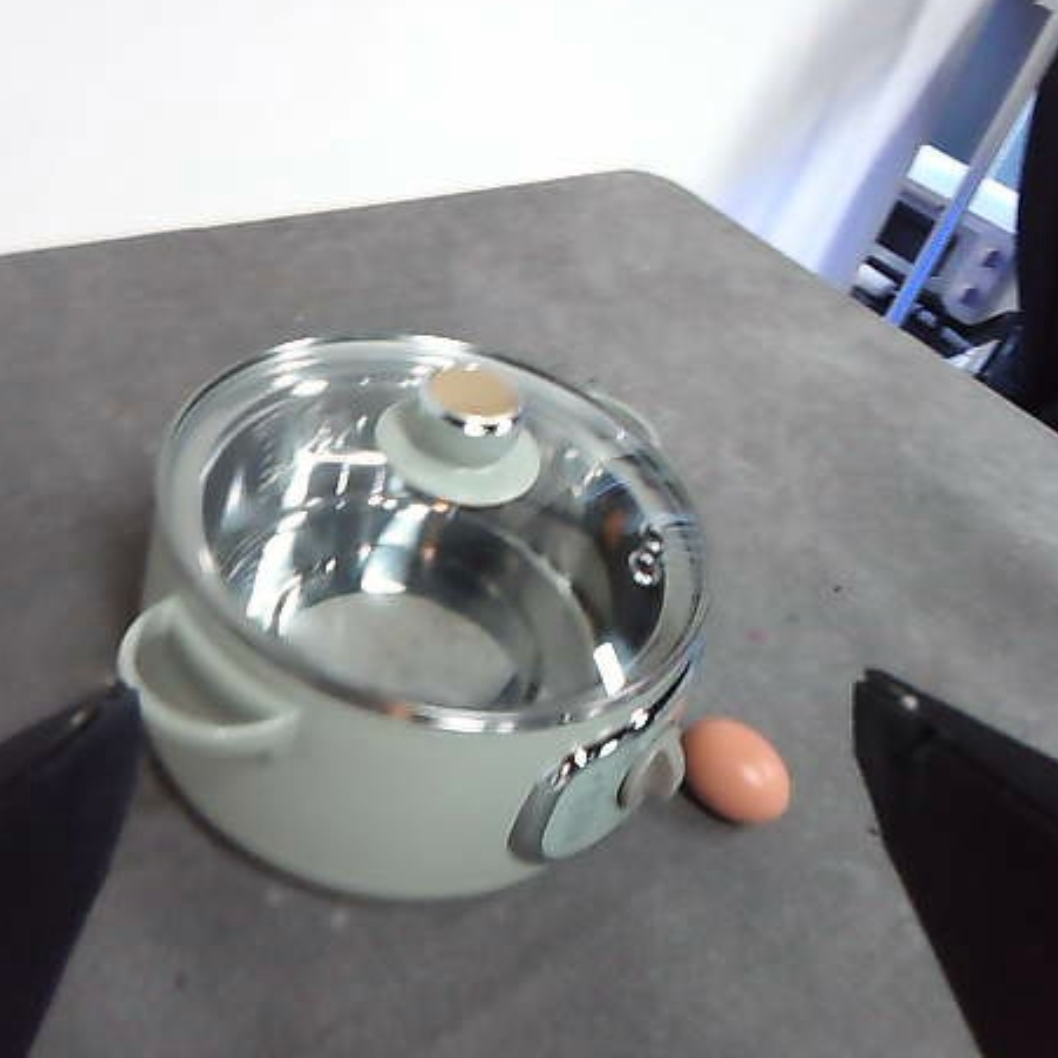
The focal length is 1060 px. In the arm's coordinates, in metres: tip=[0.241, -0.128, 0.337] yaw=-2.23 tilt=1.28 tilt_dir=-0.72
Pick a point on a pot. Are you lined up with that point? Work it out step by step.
Pot: at (411, 648)
Going straight down, the gripper lands: below the picture
Error right in the picture ≈ 0.019 m
Error up in the picture ≈ 0.312 m
Picture right, in the arm's axes = (cos(yaw), sin(yaw)) = (cos(-2.23), sin(-2.23)) = (-0.612, -0.790)
Picture up, in the arm's axes = (-sin(yaw), cos(yaw)) = (0.790, -0.612)
Move = error right * picture right + error up * picture up = 0.019 * (-0.612, -0.790) + 0.312 * (0.790, -0.612) = (0.235, -0.206) m
Target = tip + move = (0.241, -0.128) + (0.235, -0.206) = (0.476, -0.334) m
Length of the move = sqrt(0.235^2 + (-0.206)^2) = 0.313 m
Lined up (within 0.02 m)? 0.313 >= 0.02, so no
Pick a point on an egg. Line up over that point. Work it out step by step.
Egg: at (733, 765)
Going straight down, the gripper lands: below the picture
Error right in the picture ≈ 0.180 m
Error up in the picture ≈ 0.247 m
Picture right, in the arm's axes = (cos(yaw), sin(yaw)) = (cos(-2.23), sin(-2.23)) = (-0.612, -0.790)
Picture up, in the arm's axes = (-sin(yaw), cos(yaw)) = (0.790, -0.612)
Move = error right * picture right + error up * picture up = 0.180 * (-0.612, -0.790) + 0.247 * (0.790, -0.612) = (0.085, -0.293) m
Target = tip + move = (0.241, -0.128) + (0.085, -0.293) = (0.326, -0.421) m
Length of the move = sqrt(0.085^2 + (-0.293)^2) = 0.305 m
Lined up already (within 0.02 m)? 0.305 >= 0.02, so no
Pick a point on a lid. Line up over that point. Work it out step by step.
Lid: at (425, 524)
Going straight down, the gripper lands: below the picture
Error right in the picture ≈ 0.016 m
Error up in the picture ≈ 0.358 m
Picture right, in the arm's axes = (cos(yaw), sin(yaw)) = (cos(-2.23), sin(-2.23)) = (-0.612, -0.790)
Picture up, in the arm's axes = (-sin(yaw), cos(yaw)) = (0.790, -0.612)
Move = error right * picture right + error up * picture up = 0.016 * (-0.612, -0.790) + 0.358 * (0.790, -0.612) = (0.273, -0.232) m
Target = tip + move = (0.241, -0.128) + (0.273, -0.232) = (0.514, -0.360) m
Length of the move = sqrt(0.273^2 + (-0.232)^2) = 0.358 m
Lined up already (within 0.02 m)? 0.358 >= 0.02, so no
